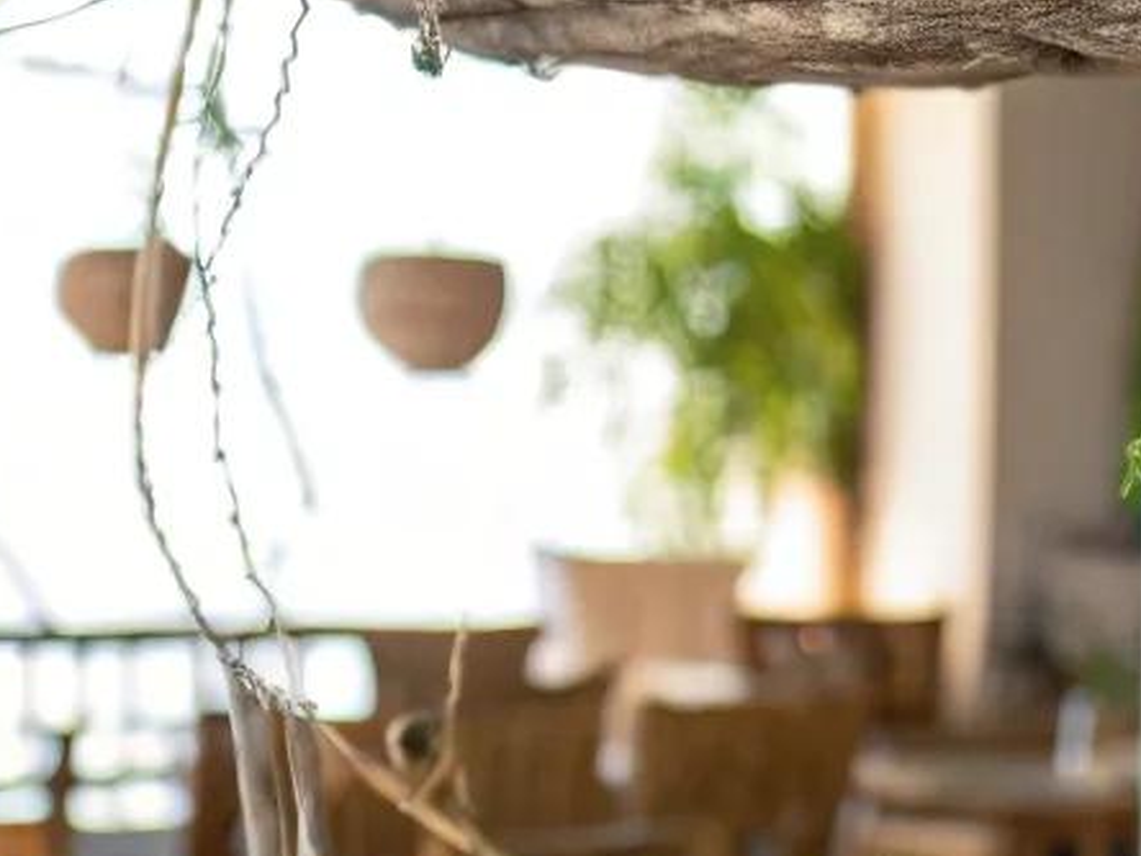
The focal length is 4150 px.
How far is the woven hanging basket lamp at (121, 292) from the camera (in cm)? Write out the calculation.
Edges: (52, 290), (187, 290)
Real size: about 14.5 cm
Apparent size = 187 - 52 = 135 px
Depth = focal length * real size / apparent size = 4150 * 14.5 / 135 = 445.7 cm
